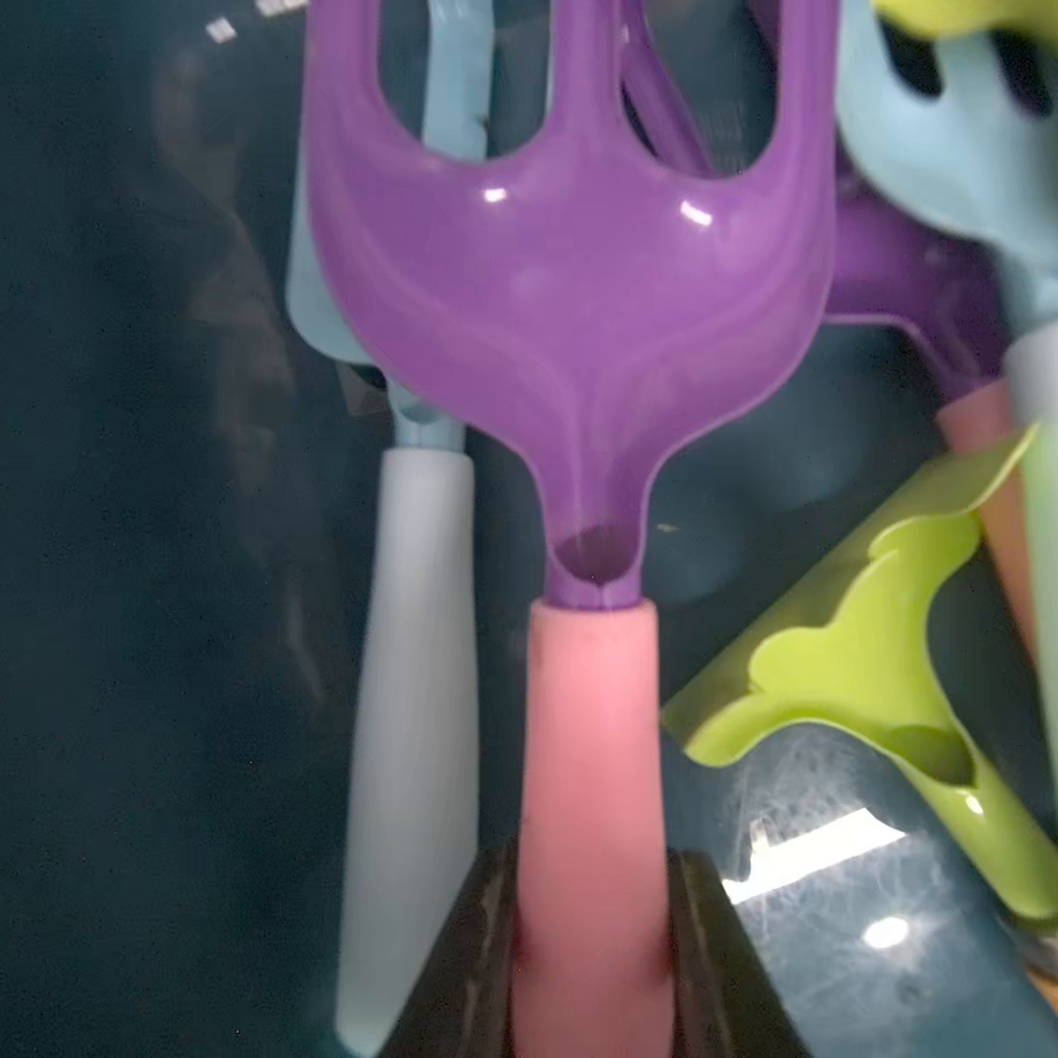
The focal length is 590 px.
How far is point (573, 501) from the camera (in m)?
0.08
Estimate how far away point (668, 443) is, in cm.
8.1
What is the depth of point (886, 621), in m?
0.11
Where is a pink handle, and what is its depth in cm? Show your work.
Location: (593, 957)
Endpoints: (521, 829), (664, 829)
Apparent span = 664 - 521 = 143 px
Real span: about 1.8 cm
Distance = focal length * real span / apparent span = 590 * 1.8 / 143 = 7.4 cm
